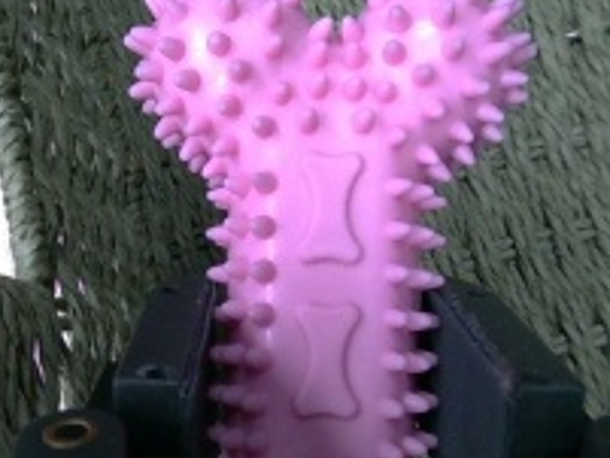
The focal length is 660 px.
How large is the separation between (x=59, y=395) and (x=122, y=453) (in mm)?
35

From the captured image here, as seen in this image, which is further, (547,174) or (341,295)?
(547,174)

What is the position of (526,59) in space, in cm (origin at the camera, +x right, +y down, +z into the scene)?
(2.7, -2.1, 8.6)

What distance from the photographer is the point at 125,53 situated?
0.200 metres

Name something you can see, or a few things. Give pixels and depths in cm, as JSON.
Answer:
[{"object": "pink spiky bone-shaped toy", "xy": [332, 262], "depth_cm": 7.7}]

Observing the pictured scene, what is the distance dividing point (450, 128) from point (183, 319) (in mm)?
40

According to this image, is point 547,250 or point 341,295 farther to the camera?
point 547,250

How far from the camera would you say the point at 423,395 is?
8.0 centimetres

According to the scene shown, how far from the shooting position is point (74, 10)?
189 mm

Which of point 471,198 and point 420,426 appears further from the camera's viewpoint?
point 471,198

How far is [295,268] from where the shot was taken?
77 mm

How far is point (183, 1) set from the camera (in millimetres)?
85

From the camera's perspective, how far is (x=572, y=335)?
172 millimetres

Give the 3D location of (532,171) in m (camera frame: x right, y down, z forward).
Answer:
(0.059, -0.015, 0.180)

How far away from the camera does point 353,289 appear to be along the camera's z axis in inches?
3.04

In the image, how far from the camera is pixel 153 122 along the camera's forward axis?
19.2 cm

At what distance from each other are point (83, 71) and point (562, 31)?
128 mm

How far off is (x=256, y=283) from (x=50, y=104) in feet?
0.296
